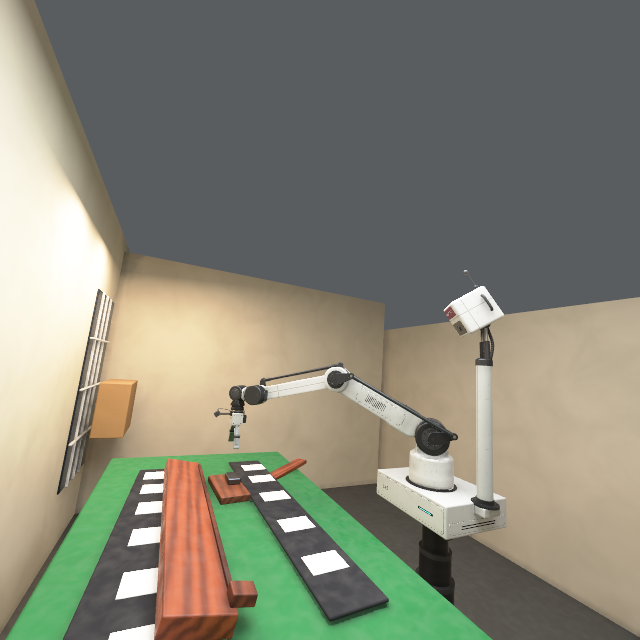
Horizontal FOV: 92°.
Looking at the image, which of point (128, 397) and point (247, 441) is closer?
point (128, 397)

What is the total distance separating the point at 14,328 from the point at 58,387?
28.25 inches

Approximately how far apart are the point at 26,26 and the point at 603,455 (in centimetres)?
332.9

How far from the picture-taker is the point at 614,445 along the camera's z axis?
189.0cm

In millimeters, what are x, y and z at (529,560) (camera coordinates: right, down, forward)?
(1510, 1734, 2215)

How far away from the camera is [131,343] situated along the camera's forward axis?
9.192 ft

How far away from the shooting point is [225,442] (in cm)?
305.6

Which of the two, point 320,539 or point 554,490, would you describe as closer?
point 320,539

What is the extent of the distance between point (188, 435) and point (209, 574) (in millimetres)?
2400

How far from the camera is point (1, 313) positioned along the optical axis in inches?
40.23

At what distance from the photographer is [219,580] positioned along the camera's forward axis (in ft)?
2.500

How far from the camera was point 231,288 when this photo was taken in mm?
3250

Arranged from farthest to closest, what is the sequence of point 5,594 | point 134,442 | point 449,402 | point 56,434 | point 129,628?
point 449,402
point 134,442
point 56,434
point 5,594
point 129,628

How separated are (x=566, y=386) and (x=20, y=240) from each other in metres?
3.072

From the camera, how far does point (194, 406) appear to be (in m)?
2.970

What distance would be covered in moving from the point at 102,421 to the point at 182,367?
0.877 m

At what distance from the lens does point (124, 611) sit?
69.5 cm

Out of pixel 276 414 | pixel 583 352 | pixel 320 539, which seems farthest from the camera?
pixel 276 414

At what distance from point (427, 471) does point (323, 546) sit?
0.454m

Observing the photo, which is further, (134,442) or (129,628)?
(134,442)

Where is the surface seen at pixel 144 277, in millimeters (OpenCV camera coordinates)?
(-1660, -402, 2906)

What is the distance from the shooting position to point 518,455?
93.76 inches

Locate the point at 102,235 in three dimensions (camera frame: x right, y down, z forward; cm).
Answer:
(-146.0, -56.7, 206.2)
